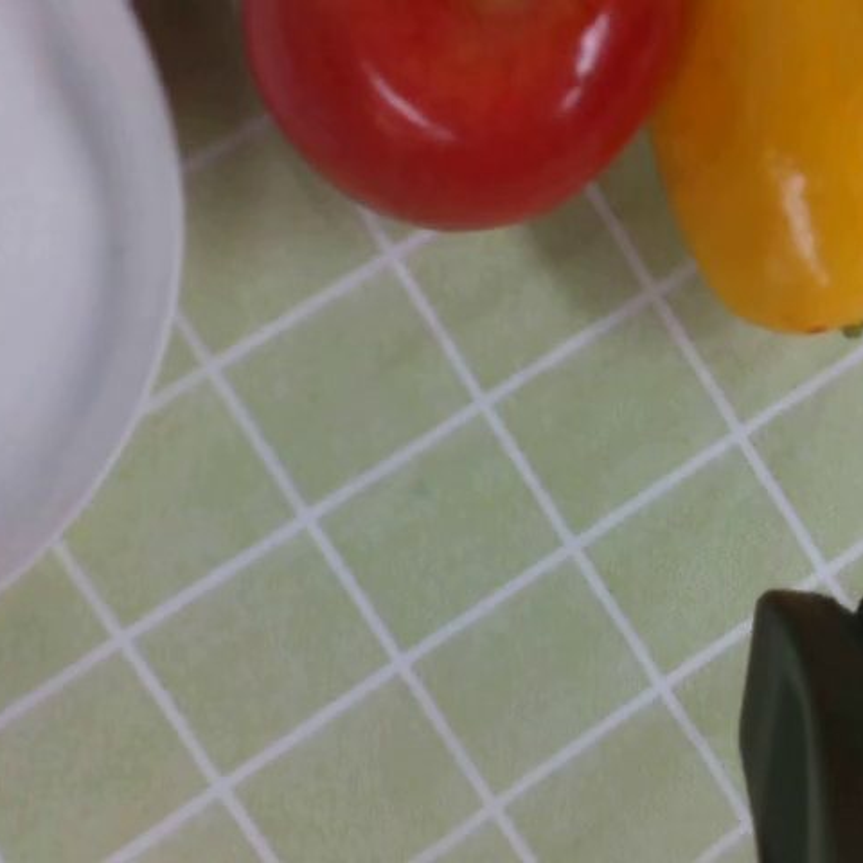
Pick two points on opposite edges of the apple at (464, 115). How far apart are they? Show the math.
Actual size ≈ 6.9 cm
Endpoints: (272, 115), (646, 115)
Apparent size = 646 − 272 = 374 px
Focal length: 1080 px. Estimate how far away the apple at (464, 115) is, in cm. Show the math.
Depth = focal length × actual size / apparent size = 1080 × 6.9 / 374 = 19.9 cm
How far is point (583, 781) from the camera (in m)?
0.248
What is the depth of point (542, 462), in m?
0.247
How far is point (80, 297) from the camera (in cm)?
23.4
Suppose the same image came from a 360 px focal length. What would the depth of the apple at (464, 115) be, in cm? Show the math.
Depth = focal length × actual size / apparent size = 360 × 6.9 / 374 = 6.6 cm
